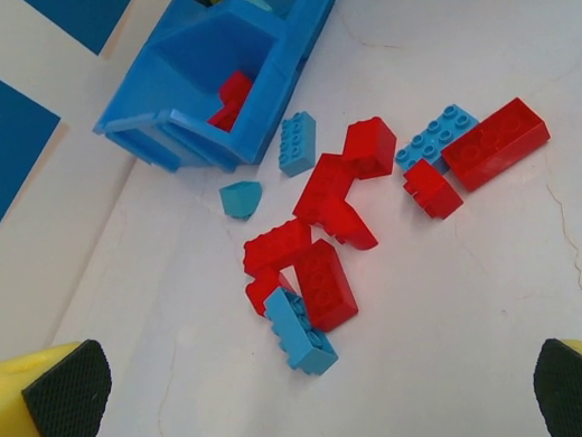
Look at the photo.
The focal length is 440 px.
### If a fog effect that thickens with distance were added to this image, which of the red lego seen at column 515, row 130 or the small teal brick seen at column 298, row 128 would stay more clearly visible? Return JSON.
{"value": "the red lego"}

### Is it untrue that the small teal brick seen at column 298, row 128 is not left of the red lego seen at column 515, row 130? Return JSON.
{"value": "yes"}

### To drag a cursor across this photo from the small teal brick seen at column 298, row 128 to the red lego seen at column 515, row 130, which way would you move the mouse, right or left? Return JSON.
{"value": "right"}

### In the OpenGL convention, where the camera looks down the negative z axis, which object has a z value nearer to zero, the small teal brick seen at column 298, row 128 or the red lego seen at column 515, row 130? Return JSON.
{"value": "the red lego"}

